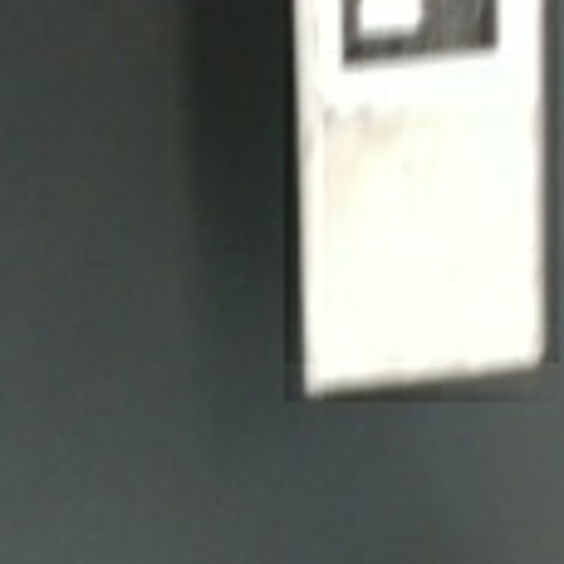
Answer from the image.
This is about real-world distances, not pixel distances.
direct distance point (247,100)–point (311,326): 3.5 centimeters
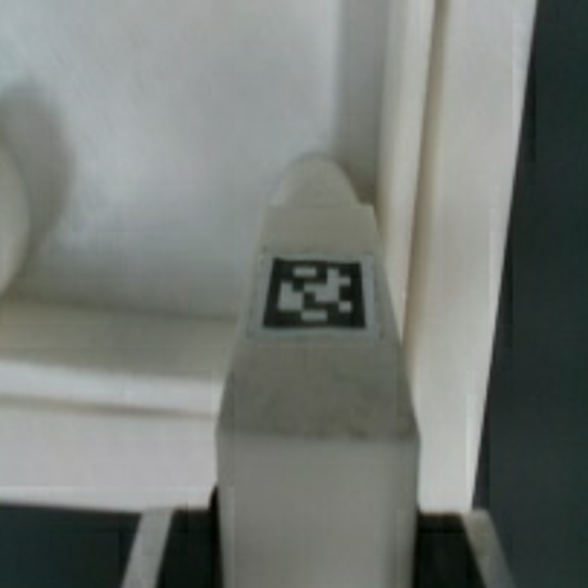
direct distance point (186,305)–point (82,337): 3.4 centimeters
